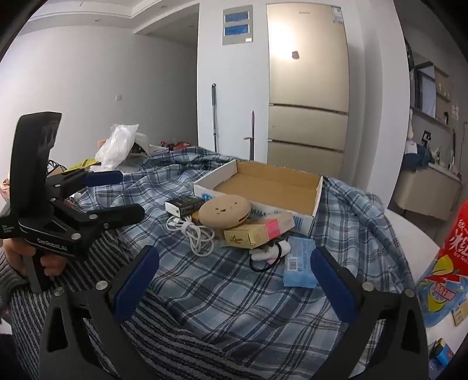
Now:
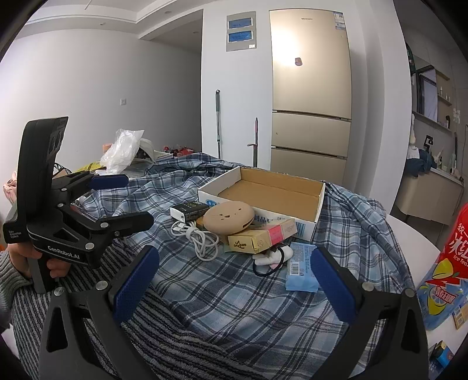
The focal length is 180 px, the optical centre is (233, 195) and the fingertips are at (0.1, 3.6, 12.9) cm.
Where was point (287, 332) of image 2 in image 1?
[285, 329]
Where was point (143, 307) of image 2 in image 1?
[139, 306]
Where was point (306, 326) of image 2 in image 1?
[305, 323]
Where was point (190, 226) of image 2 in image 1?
[185, 221]
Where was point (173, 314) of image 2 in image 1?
[169, 311]
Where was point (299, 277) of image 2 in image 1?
[297, 272]
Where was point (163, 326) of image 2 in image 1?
[158, 325]
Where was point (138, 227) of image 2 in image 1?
[129, 220]
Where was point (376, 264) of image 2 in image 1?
[375, 259]
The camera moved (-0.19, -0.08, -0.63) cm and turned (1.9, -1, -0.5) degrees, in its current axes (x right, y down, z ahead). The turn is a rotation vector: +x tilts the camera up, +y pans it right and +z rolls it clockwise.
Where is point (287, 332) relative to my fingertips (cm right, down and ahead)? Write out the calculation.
Same point in image 1: (285, 329)
Lens distortion: too large to triangulate
Estimated depth ≈ 13.4 cm
Right of the camera ≈ 5.4 cm
Down from the camera ≈ 13.6 cm
Offset = (right, down, depth) - fingertips = (5.4, 13.6, 13.4) - (0.1, 3.6, 12.9) = (5.3, 10.0, 0.5) cm
Between the fingers? no
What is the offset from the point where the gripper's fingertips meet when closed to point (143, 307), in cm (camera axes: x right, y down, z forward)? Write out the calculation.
Same point in image 1: (139, 306)
Lens distortion: too large to triangulate
Estimated depth ≈ 14.2 cm
Right of the camera ≈ -9.2 cm
Down from the camera ≈ 11.6 cm
Offset = (right, down, depth) - fingertips = (-9.2, 11.6, 14.2) - (0.1, 3.6, 12.9) = (-9.3, 8.0, 1.3) cm
Between the fingers? no
